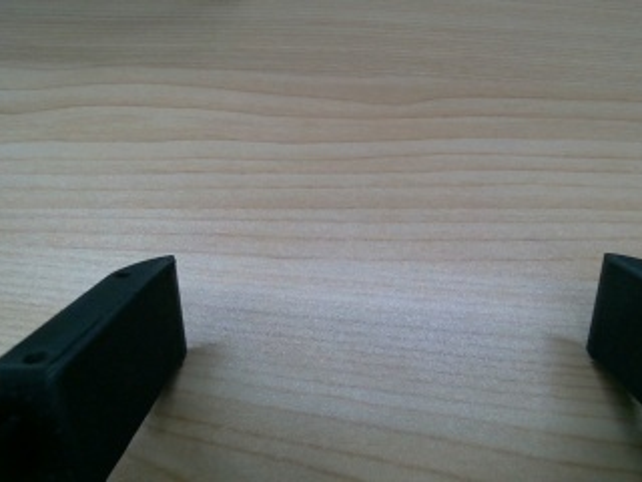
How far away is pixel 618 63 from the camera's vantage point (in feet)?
0.63

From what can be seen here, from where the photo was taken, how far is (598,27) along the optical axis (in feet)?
0.68

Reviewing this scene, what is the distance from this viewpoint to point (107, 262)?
13.9 cm

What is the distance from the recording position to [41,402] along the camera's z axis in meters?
0.06

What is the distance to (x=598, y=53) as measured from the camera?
0.641ft
